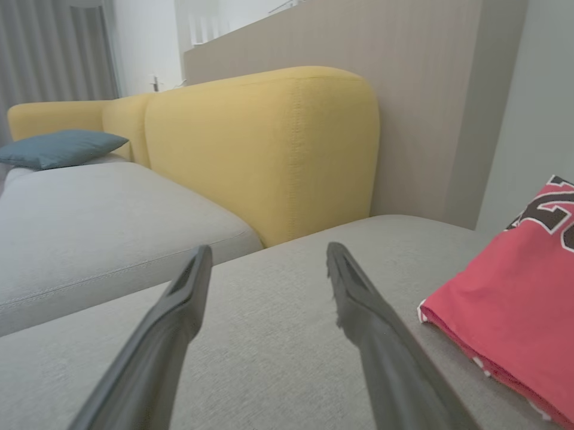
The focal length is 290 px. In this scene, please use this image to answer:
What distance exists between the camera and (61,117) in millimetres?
2180

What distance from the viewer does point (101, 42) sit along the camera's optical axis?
2.918 metres

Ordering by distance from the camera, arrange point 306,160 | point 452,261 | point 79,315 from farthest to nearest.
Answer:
point 306,160, point 452,261, point 79,315

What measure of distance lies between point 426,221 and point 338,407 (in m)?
0.516

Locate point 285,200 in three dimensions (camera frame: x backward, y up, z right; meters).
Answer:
(-0.657, 0.032, -0.004)

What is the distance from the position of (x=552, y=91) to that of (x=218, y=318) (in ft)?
2.857

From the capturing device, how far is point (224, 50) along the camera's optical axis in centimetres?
129.0

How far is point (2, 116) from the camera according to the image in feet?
8.342

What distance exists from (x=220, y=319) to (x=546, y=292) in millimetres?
298

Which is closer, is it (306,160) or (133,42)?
(306,160)

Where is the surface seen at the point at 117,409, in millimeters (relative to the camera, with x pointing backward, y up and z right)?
(-49, -36, -31)

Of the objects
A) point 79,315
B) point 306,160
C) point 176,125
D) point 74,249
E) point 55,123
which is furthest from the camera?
point 55,123

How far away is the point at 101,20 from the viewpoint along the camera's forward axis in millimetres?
2867

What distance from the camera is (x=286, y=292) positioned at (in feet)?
1.147

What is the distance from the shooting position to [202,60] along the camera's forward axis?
1469 mm

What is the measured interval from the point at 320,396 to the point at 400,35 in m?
0.774

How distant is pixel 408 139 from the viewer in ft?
2.420

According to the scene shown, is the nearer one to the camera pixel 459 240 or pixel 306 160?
pixel 459 240

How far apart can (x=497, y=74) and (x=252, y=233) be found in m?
0.660

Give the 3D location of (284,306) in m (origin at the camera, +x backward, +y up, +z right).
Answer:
(-0.321, -0.102, -0.003)

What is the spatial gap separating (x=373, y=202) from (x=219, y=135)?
0.471 m

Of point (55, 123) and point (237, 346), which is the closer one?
point (237, 346)

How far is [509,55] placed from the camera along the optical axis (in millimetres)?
695
